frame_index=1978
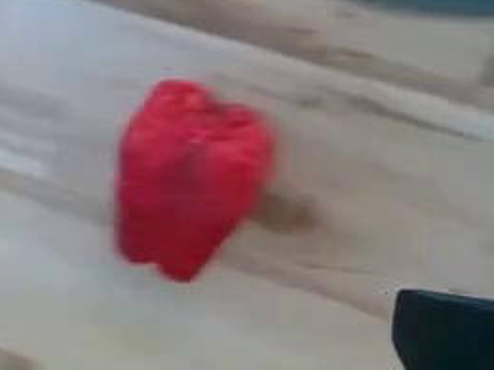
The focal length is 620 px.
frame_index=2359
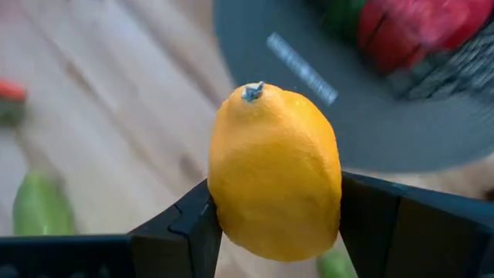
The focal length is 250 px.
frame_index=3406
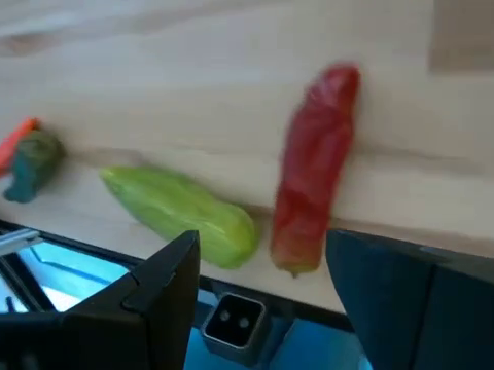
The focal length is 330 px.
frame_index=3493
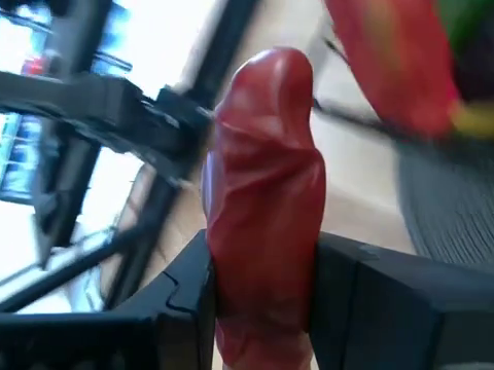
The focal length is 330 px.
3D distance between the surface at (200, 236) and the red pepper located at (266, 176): 1.1in
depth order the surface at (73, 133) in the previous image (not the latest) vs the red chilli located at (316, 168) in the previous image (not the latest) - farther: the surface at (73, 133) in the previous image (not the latest)
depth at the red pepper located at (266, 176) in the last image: 3.3in
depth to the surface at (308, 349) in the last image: 3.6in
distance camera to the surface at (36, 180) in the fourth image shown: 39.0in
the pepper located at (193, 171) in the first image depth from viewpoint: 8.8in
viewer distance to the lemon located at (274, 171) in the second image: 3.1in
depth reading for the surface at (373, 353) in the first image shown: 11.2in
